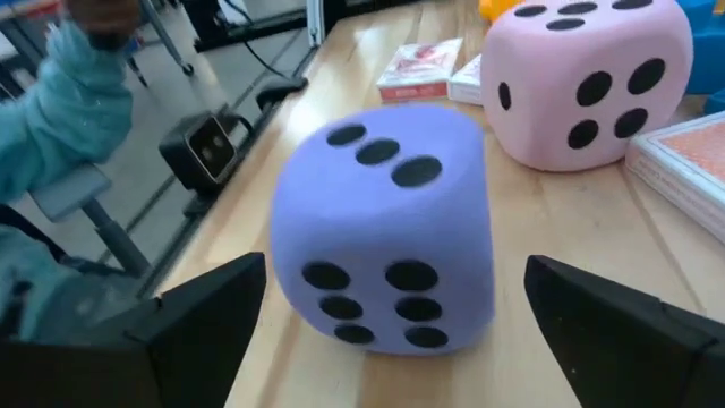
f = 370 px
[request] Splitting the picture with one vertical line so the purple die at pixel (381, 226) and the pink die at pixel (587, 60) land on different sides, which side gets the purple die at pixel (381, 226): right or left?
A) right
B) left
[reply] B
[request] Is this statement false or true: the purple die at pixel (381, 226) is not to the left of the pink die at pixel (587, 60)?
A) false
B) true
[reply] A
